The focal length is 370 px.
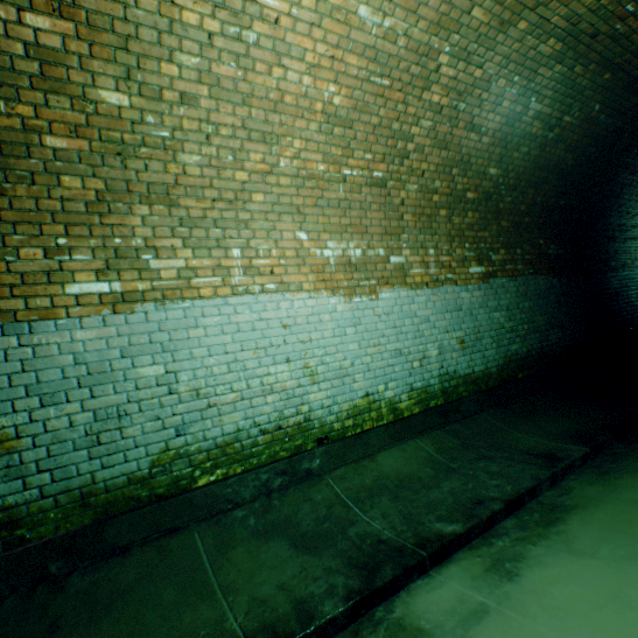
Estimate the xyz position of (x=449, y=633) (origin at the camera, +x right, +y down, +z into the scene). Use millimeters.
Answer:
(713, 1717, 1921)

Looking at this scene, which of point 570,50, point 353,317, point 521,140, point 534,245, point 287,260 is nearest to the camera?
point 287,260

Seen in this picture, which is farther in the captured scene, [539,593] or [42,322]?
[42,322]

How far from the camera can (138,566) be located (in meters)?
2.64

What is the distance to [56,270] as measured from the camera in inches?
119

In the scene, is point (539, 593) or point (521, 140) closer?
point (539, 593)

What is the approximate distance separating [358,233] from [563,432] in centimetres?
351

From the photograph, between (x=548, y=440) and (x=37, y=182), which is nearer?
(x=37, y=182)

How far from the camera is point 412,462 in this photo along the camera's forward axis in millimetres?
3880

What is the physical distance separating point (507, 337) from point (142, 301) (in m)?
5.23

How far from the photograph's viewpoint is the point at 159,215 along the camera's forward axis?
3.43 metres

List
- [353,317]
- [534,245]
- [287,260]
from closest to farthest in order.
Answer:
[287,260], [353,317], [534,245]

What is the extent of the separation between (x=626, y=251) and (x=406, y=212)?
24.1 ft

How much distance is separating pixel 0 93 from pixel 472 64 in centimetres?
454

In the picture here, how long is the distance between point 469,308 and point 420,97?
2851mm

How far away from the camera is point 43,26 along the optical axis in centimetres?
275

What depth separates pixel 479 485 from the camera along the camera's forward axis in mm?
3387

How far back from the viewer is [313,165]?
414cm

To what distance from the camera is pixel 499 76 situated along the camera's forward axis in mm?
4675

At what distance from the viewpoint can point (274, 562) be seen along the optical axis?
2.67 meters

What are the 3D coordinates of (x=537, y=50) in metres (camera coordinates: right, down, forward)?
(2.65, -3.24, 4.55)

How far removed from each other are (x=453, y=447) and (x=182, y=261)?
11.5ft

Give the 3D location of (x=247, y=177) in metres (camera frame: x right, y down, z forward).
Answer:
(-0.70, -1.39, 3.82)
